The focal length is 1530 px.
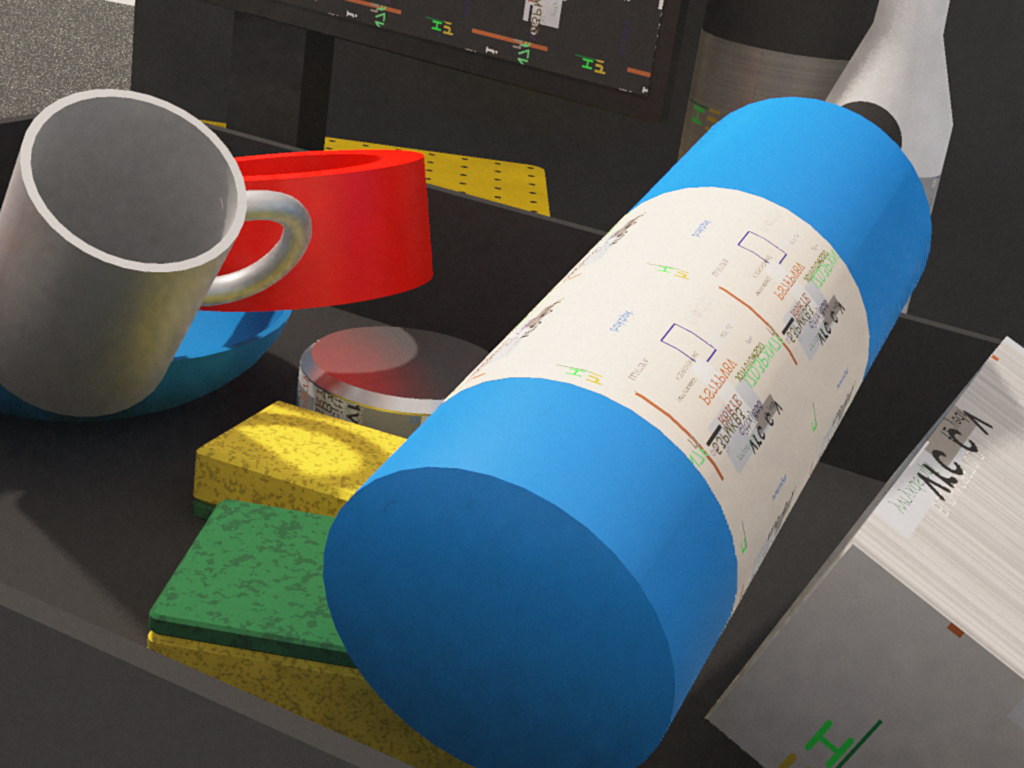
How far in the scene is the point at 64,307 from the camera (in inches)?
18.51

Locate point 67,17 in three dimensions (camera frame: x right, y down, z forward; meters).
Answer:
(-1.478, -1.219, 5.073)

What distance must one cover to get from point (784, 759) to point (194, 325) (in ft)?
1.18

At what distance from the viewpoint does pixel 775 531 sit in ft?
1.25

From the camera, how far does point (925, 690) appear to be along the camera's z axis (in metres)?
0.38

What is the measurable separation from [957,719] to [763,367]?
0.325 feet

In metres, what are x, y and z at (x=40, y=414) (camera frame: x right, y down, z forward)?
(-0.172, 0.011, 0.558)

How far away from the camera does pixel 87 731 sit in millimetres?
328

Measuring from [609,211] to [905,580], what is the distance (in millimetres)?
821

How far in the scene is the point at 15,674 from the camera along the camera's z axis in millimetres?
334

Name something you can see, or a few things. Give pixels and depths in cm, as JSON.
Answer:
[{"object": "mug", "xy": [130, 208], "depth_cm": 53.0}]

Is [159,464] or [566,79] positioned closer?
[159,464]

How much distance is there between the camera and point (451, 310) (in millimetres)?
723

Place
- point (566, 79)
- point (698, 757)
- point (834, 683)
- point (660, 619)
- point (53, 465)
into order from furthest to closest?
point (566, 79), point (53, 465), point (698, 757), point (834, 683), point (660, 619)

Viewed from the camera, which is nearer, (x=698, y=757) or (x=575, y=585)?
(x=575, y=585)

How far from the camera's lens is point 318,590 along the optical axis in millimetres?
417

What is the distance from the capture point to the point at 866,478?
648 mm

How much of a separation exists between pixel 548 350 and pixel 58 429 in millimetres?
285
